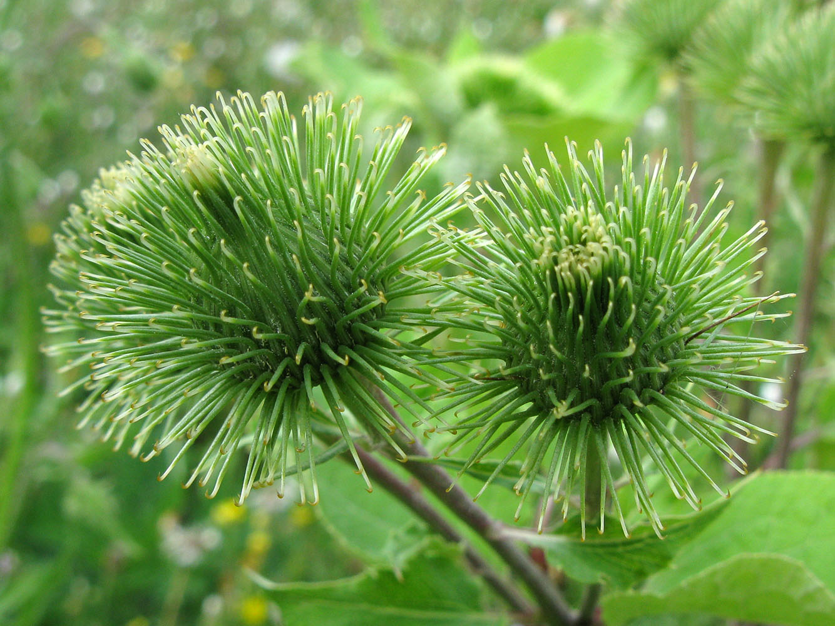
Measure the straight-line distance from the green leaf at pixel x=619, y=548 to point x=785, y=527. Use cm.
2.5
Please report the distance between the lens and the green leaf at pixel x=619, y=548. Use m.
0.100
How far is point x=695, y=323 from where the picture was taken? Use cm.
9.5
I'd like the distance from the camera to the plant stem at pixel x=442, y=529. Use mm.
112
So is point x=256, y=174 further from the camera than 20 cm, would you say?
no
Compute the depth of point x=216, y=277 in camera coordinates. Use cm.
9.8
